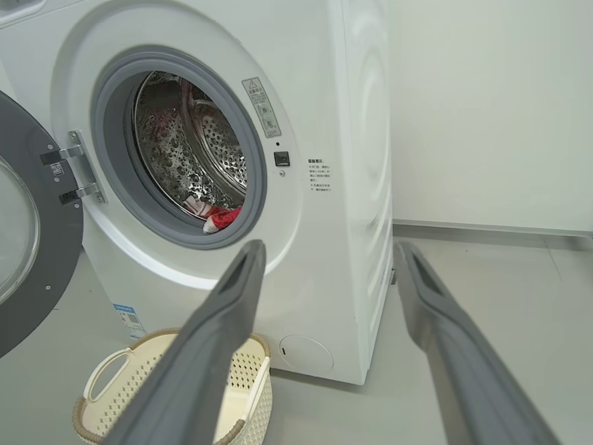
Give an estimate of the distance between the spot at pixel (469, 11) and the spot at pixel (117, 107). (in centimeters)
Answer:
~80.4 cm.
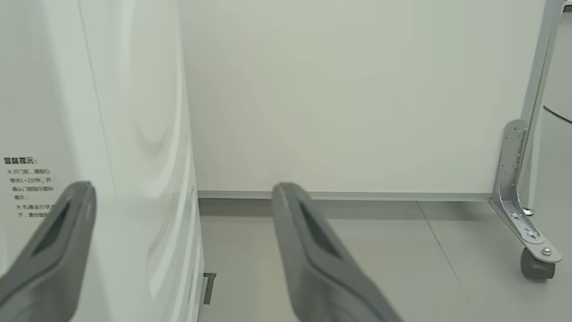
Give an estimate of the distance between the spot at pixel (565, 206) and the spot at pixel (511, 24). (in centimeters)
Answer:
~48.8 cm.
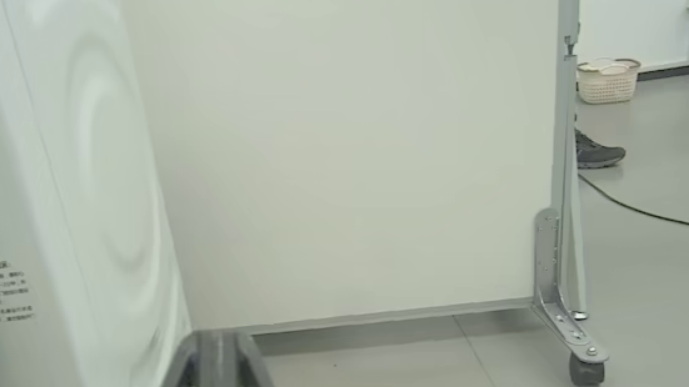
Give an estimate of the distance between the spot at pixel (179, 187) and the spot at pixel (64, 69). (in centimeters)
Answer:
~52.2 cm.
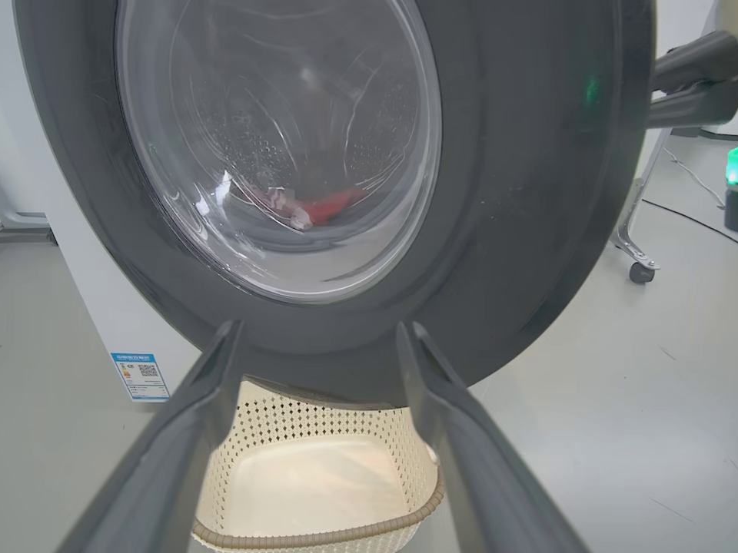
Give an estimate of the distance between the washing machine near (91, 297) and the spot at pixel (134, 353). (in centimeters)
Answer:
~10.5 cm.
